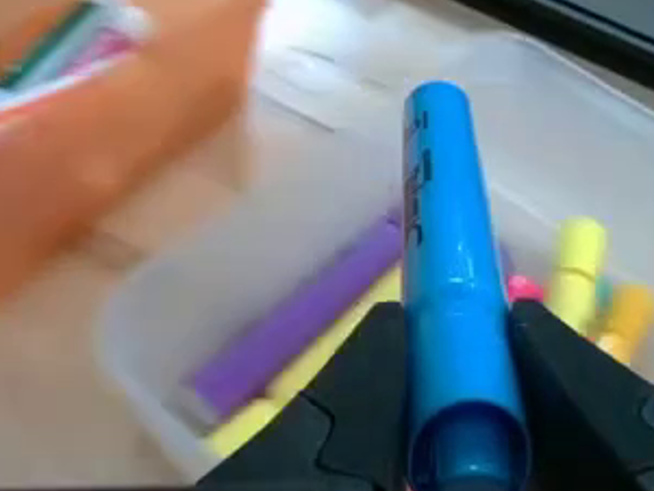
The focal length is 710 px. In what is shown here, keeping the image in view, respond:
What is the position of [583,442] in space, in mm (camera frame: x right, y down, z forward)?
(26, 20, 70)

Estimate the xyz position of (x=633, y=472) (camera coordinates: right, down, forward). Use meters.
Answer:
(0.027, 0.020, 0.059)

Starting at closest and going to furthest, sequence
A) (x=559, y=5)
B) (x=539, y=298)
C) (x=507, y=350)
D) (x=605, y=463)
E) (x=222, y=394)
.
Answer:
(x=605, y=463) → (x=507, y=350) → (x=222, y=394) → (x=539, y=298) → (x=559, y=5)

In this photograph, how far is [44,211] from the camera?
23.7cm

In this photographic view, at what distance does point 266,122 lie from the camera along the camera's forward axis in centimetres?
31.0

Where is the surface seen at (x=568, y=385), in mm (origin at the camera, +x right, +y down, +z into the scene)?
(27, 15, 76)

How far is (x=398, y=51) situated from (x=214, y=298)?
0.555 ft

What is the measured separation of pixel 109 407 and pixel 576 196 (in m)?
0.188

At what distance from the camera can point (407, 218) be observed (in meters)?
0.130

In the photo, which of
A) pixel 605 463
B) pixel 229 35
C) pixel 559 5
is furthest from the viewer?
pixel 559 5

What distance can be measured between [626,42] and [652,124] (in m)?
0.133

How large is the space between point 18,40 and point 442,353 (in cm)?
29.3

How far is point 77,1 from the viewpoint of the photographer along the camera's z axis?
1.050ft

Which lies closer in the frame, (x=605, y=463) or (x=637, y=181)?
(x=605, y=463)

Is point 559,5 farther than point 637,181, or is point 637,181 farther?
point 559,5

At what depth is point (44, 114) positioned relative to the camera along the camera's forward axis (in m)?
0.212

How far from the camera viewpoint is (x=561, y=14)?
1.178 feet

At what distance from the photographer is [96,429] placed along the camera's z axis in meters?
0.222

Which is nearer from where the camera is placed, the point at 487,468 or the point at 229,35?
the point at 487,468

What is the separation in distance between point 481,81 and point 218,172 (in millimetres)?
110

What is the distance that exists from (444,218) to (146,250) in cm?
16.6

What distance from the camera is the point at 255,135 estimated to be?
0.304m

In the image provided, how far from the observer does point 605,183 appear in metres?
0.264
